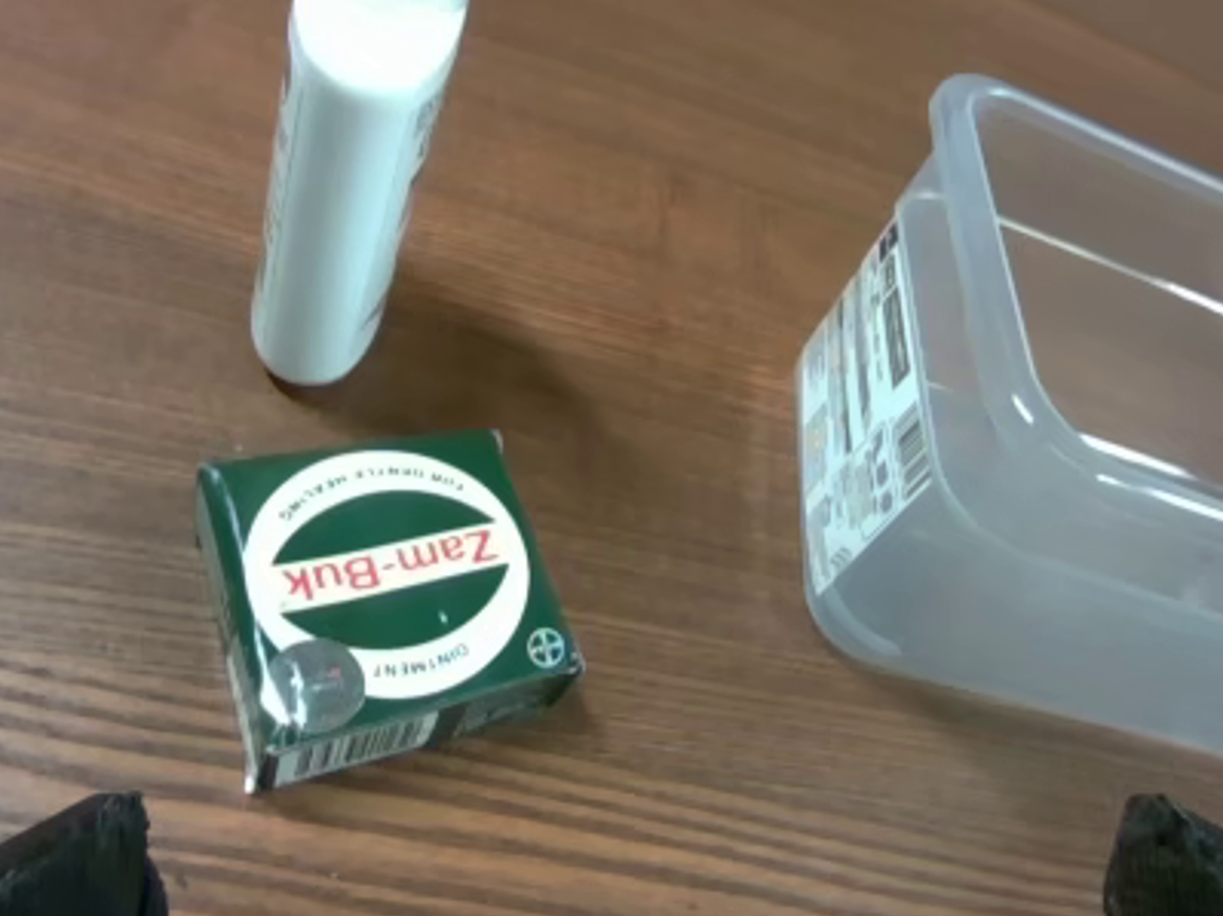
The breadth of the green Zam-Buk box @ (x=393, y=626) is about 62 millimeters.
